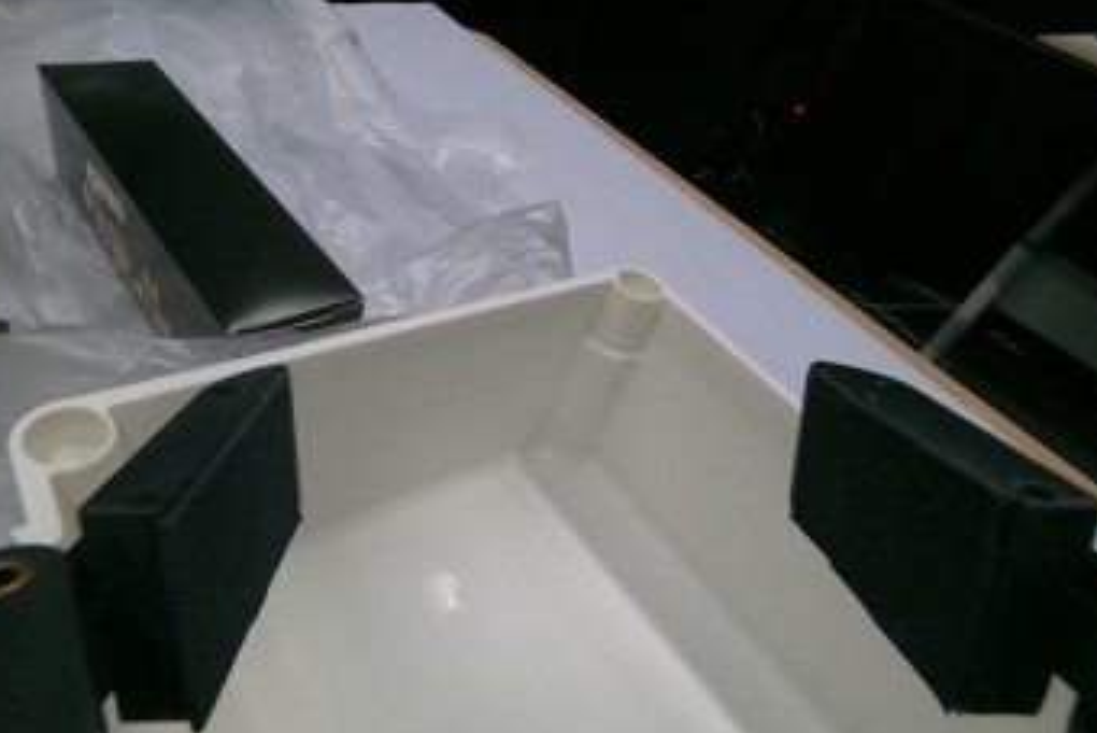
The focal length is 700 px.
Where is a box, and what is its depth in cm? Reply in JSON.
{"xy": [227, 272], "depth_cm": 22.7}
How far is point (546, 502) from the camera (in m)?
0.261
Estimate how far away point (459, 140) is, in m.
0.388
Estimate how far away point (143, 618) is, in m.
0.065
